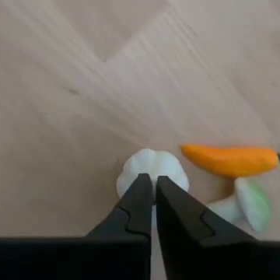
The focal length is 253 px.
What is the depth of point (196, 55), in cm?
14.2
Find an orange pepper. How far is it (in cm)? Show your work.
Position in the image: (230, 158)
Endpoints: (237, 147), (237, 177)
Span in pixels = 177 − 147 = 30 px
Actual span ≈ 1.6 cm
Depth = focal length × actual span ÷ span in pixels = 253 × 1.6 ÷ 30 = 13.5 cm
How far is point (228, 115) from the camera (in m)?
0.146
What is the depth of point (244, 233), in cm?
6.0
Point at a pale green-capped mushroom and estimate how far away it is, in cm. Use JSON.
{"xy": [246, 204], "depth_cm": 13.1}
